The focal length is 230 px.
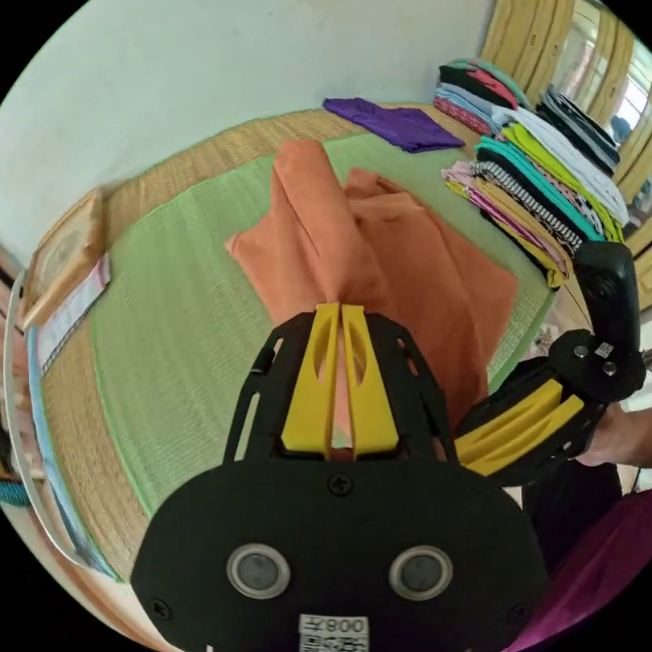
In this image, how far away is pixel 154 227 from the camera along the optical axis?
475 mm

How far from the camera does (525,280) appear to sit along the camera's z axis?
442 millimetres

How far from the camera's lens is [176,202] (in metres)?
0.505

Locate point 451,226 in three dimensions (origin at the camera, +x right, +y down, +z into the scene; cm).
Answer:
(32.3, -25.6, 49.1)

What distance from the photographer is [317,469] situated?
0.175ft

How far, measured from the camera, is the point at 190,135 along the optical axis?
1.916ft

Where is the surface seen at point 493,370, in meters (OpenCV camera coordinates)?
(0.328, 0.092, 0.367)

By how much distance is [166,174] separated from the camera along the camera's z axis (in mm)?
553

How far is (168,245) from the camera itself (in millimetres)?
455

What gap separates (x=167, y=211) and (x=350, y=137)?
2.155 feet

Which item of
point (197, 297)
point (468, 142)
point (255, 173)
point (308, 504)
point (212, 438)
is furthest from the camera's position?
point (468, 142)

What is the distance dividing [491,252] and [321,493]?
2.122 ft

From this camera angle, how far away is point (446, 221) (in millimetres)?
502

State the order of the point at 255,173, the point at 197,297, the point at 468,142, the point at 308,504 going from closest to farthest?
1. the point at 308,504
2. the point at 197,297
3. the point at 255,173
4. the point at 468,142

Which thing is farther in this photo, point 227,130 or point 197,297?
point 227,130

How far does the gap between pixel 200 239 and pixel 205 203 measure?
0.422 feet

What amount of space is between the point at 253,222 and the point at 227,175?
23.9 centimetres

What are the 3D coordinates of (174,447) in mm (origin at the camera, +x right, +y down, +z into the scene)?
(-268, 215, 315)

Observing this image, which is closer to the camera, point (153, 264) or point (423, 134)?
point (153, 264)

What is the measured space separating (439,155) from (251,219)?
72.9 cm

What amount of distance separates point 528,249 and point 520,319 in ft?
0.733

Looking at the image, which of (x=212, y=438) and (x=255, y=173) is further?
(x=255, y=173)

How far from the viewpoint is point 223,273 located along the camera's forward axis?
431mm
